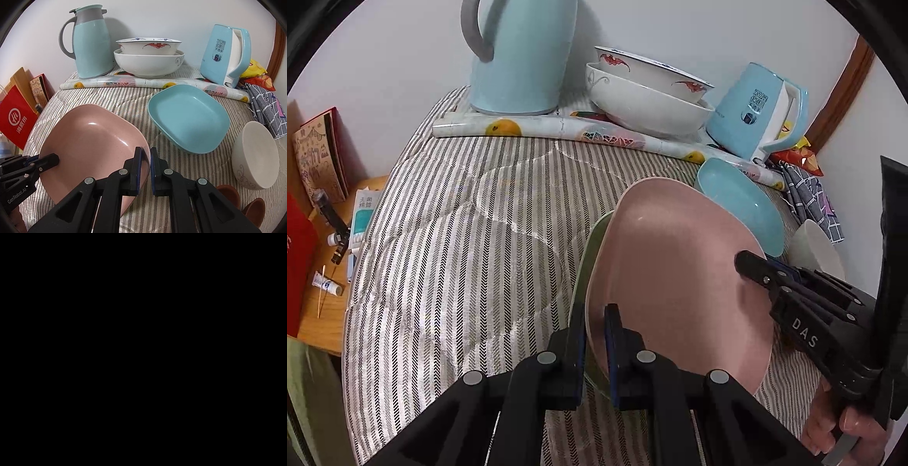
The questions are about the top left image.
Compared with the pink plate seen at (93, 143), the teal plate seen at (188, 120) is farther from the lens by 48 mm.
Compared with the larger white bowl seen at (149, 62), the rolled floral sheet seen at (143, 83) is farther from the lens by 37 mm.
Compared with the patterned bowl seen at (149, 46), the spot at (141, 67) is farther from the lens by 29 mm.
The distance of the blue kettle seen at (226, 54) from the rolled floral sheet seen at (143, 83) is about 252 mm.
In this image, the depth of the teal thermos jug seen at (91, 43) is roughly 217 mm.
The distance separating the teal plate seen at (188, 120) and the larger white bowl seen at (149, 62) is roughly 142 mm.
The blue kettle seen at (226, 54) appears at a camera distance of 198 mm.
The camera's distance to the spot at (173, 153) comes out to 161 mm.
